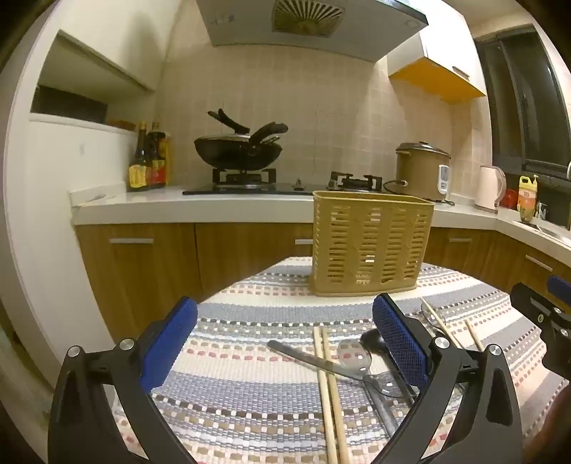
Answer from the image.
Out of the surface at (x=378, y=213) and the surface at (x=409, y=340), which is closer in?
the surface at (x=409, y=340)

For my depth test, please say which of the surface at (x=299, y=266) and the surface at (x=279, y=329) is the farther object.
the surface at (x=299, y=266)

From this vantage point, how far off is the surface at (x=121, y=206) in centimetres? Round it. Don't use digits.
forty-one centimetres

